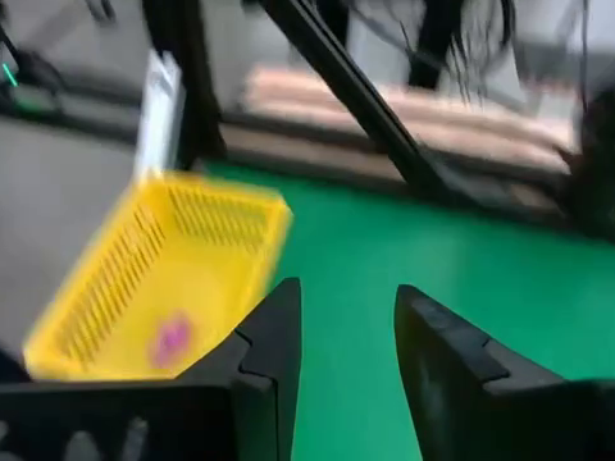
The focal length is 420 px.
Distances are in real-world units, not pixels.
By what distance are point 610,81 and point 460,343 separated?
318mm

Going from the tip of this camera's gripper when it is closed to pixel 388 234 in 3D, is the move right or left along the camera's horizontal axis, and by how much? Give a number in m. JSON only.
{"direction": "right", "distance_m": 0.057}

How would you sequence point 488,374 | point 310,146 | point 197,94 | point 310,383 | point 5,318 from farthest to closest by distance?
point 5,318 → point 310,146 → point 197,94 → point 310,383 → point 488,374

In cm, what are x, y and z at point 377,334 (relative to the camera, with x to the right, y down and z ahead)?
(5.0, 7.5, 29.8)

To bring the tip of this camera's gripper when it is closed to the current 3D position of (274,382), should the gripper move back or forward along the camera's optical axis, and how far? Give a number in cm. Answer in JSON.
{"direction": "back", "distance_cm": 4.2}

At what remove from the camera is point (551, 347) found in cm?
29.7

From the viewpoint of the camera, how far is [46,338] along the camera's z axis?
0.743ft

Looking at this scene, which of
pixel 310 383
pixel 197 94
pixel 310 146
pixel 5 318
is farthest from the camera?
pixel 5 318

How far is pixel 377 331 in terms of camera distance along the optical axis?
0.983 feet

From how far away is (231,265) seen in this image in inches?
12.59

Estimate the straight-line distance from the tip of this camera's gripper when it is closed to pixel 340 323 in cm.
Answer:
19.9

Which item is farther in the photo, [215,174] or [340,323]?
[215,174]

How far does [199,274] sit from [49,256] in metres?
1.06

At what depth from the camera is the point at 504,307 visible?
1.032 ft

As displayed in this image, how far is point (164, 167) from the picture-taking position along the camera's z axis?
0.33 meters

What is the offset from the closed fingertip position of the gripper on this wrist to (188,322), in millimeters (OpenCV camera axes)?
(-94, 45, 181)

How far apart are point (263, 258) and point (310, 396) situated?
0.312 feet

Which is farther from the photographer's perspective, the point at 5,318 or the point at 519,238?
the point at 5,318

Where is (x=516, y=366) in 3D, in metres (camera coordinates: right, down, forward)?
(0.032, 0.021, 0.063)

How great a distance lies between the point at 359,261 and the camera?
335 mm

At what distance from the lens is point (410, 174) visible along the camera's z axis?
350 millimetres

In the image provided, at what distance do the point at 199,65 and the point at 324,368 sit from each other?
24.2 cm

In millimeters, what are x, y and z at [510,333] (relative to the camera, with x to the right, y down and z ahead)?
(149, 76, 302)

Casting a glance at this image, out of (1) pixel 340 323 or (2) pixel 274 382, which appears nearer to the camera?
(2) pixel 274 382

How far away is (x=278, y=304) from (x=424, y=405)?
36 mm

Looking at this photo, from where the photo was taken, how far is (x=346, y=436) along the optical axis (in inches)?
10.09

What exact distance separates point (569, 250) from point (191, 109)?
13.37 inches
